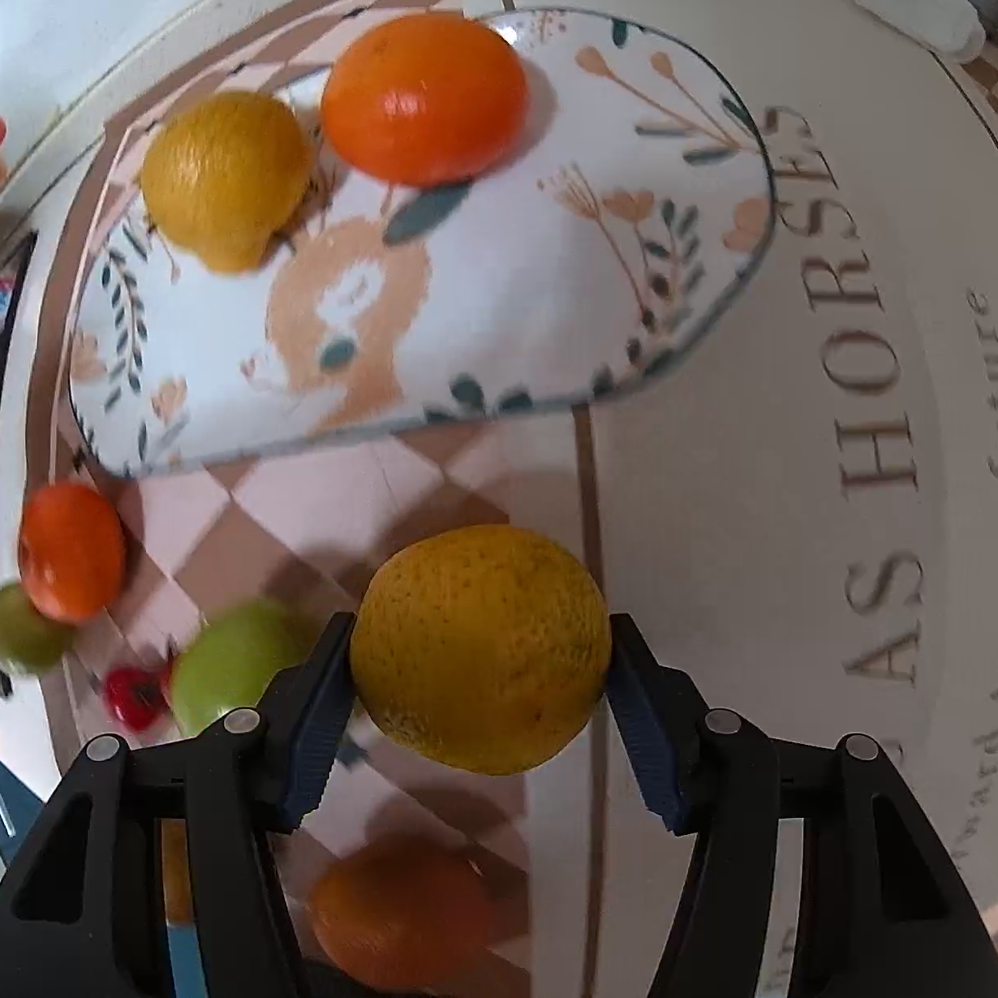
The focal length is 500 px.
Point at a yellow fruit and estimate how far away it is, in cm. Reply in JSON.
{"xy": [481, 637], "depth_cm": 8.9}
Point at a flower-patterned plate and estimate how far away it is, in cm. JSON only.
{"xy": [548, 281], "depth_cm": 12.9}
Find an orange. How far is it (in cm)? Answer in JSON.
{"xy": [427, 102], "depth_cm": 10.0}
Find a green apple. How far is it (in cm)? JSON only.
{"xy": [251, 640], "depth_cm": 11.5}
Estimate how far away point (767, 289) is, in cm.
12.0
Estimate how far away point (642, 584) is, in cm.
12.7
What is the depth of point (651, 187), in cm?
12.0
